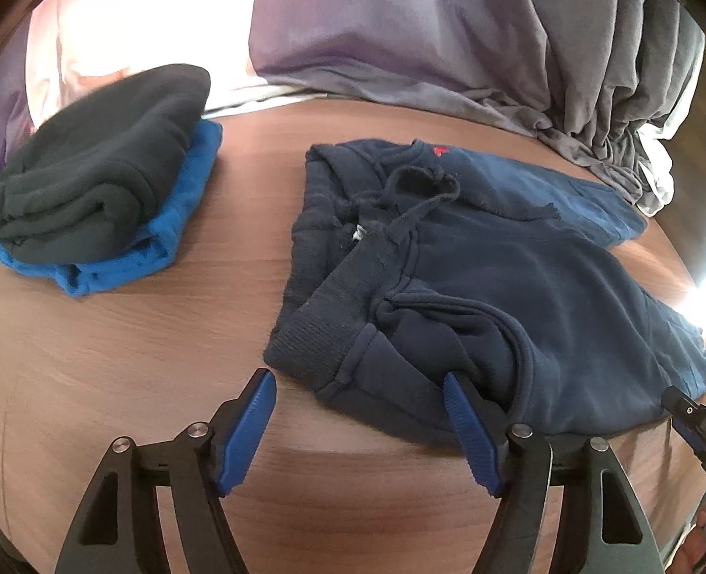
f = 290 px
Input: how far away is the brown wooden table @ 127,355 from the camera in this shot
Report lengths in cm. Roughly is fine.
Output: Roughly 13 cm
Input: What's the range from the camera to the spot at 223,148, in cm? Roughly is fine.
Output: Roughly 28 cm
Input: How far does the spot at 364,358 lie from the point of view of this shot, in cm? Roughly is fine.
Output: Roughly 12 cm
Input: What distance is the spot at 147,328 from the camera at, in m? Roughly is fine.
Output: Roughly 0.14 m
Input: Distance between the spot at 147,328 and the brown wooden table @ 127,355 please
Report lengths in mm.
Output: Roughly 21 mm
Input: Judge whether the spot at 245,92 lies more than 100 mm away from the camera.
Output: Yep
